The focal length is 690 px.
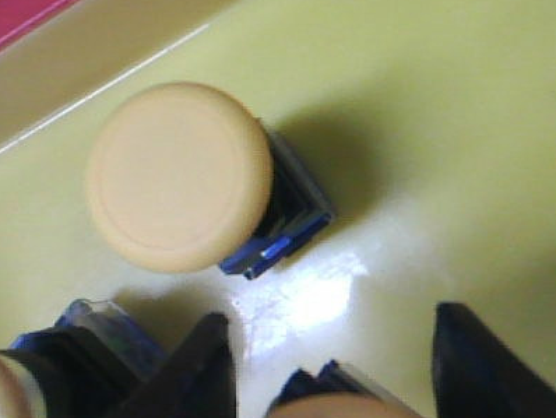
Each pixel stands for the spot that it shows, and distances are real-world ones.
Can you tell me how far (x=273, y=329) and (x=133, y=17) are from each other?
0.337 feet

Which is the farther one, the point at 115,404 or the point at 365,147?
the point at 365,147

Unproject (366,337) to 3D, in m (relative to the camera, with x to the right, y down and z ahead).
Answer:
(0.026, 0.038, 0.203)

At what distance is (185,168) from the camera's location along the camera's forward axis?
140mm

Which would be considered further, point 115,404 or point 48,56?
point 48,56

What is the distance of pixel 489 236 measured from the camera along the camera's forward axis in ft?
0.644

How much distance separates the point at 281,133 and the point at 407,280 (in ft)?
0.193

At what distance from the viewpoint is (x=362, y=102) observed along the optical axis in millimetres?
208

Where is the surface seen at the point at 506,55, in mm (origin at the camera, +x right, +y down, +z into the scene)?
(68, -45, 198)

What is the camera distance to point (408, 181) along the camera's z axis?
203mm

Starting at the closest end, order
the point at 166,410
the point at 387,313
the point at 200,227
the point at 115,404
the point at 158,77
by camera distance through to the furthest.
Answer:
1. the point at 166,410
2. the point at 200,227
3. the point at 115,404
4. the point at 387,313
5. the point at 158,77

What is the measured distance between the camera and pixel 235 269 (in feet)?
0.607

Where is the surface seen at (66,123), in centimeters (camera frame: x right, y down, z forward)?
(-6.9, -2.8, 23.0)

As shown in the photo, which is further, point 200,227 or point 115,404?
point 115,404

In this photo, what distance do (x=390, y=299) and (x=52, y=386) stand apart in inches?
3.67

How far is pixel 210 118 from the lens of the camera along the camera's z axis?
0.458 ft

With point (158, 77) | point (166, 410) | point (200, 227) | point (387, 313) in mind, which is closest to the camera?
point (166, 410)

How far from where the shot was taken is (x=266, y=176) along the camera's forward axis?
0.461 ft

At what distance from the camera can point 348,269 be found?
206 millimetres

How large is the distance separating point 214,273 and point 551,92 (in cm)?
11.4

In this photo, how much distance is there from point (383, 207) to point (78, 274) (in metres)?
0.099

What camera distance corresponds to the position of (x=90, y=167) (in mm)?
146

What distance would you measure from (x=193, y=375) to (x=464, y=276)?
12.2 centimetres
